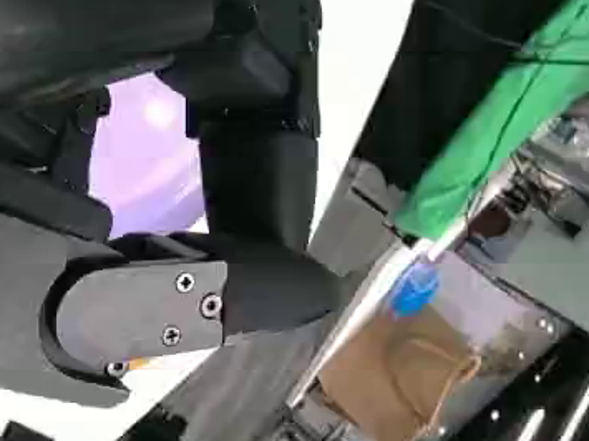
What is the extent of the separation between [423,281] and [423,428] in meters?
0.299

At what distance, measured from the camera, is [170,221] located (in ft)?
1.389

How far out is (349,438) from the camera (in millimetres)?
5038

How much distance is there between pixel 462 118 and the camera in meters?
0.868

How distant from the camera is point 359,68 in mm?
599

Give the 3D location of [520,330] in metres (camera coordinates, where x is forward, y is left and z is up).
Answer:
(5.276, -1.734, -0.858)

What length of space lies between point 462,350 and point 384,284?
11.49 inches

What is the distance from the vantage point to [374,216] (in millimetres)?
1021

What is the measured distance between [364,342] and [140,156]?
39.98 inches

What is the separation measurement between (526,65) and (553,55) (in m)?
0.032

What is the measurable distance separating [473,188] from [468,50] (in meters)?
0.218

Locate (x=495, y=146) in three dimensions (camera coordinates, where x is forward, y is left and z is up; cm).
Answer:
(89.3, -26.2, 9.8)

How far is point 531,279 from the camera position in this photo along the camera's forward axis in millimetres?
1257

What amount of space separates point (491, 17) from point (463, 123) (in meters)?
0.143

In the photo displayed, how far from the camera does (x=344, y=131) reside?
0.672 meters

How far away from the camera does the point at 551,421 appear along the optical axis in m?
4.799

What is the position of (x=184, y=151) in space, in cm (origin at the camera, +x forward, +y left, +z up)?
(41.9, 7.1, 4.5)

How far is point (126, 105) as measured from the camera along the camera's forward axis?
13.20 inches
